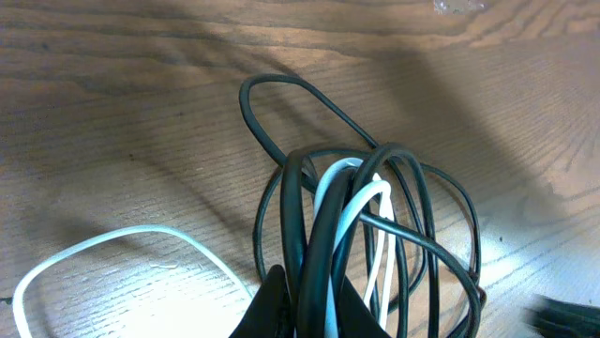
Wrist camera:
Say how much deeper the point at <170, 267> sits than the point at <338, 186>. Give it in millimeters.
92 mm.

closer to camera: the point at <297, 89> or the point at <447, 91>?
The point at <297, 89>.

How far off is the point at <556, 67> from whoever took this picture, in millimeters?
406 mm.

